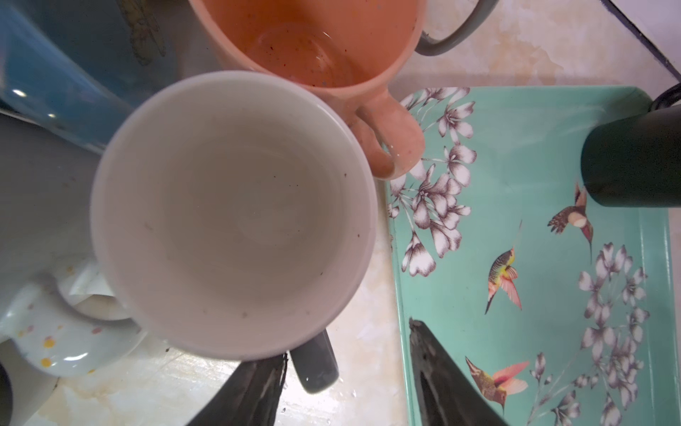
Prompt: If depth is the z coordinate along the optical axis, pointing away from the lens, is the depth of the peach ceramic mug at pixel (x=339, y=46) higher than that of the white mug at pixel (x=69, y=343)?
Response: yes

Prompt: After exchanging the positions of the peach ceramic mug at pixel (x=339, y=46) and the white mug at pixel (x=69, y=343), would the camera see the white mug at pixel (x=69, y=343) as the more distant of the two?
Response: yes

Prompt: Mirror this picture across its horizontal midline: is the white mug at pixel (x=69, y=343) now right or left of centre?
Response: left

Prompt: Which side of the peach ceramic mug at pixel (x=339, y=46), left or right in the camera view, faces away from the white mug at pixel (x=69, y=343)?
Response: right

